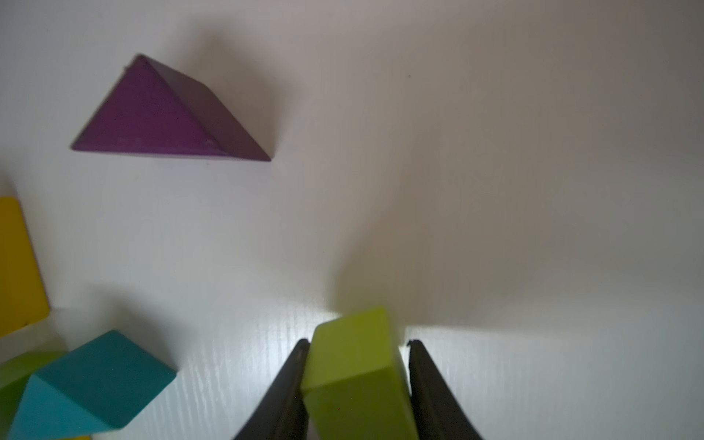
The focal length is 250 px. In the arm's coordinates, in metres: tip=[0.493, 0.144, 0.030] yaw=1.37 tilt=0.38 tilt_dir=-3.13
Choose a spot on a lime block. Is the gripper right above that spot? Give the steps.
Lime block: at (354, 380)
Spot straight below the gripper: (357, 356)
Offset right in the image ~ 0.001 m
Offset up in the image ~ 0.009 m, ignoring height (the point only appears below the landing spot because of the viewpoint)
Image right, in the arm's axes = (cos(yaw), sin(yaw)) = (cos(1.37), sin(1.37)) = (0.199, 0.980)
Image up, in the arm's axes = (-sin(yaw), cos(yaw)) = (-0.980, 0.199)
Move = offset right * image right + offset up * image up = 0.001 * (0.199, 0.980) + 0.009 * (-0.980, 0.199) = (-0.009, 0.003) m
New position = tip + move = (0.493, 0.144) + (-0.009, 0.003) = (0.484, 0.147) m
Length of the move = sqrt((-0.009)**2 + 0.003**2) = 0.009 m
Lined up (within 0.02 m)? 0.009 < 0.02, so yes
